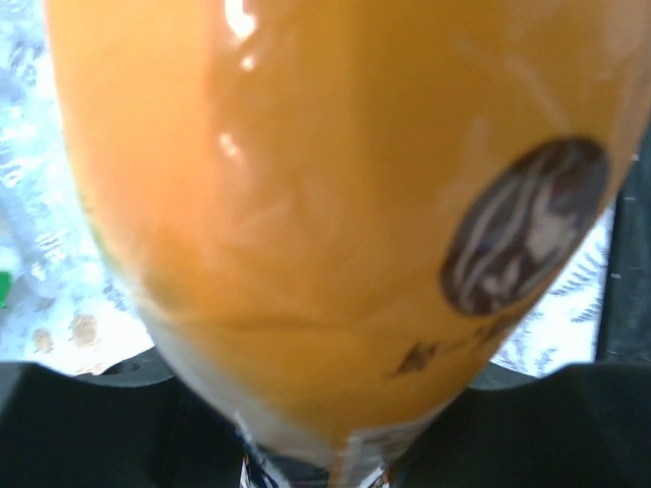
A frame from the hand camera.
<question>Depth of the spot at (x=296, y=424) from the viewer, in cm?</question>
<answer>The spot at (x=296, y=424) sits 6 centimetres from the camera.</answer>
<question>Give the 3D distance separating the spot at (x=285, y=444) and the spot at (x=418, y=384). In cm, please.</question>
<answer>A string stretched from the spot at (x=285, y=444) to the spot at (x=418, y=384) would measure 3 centimetres.</answer>
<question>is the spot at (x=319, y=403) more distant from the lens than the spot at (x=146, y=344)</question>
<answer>no</answer>
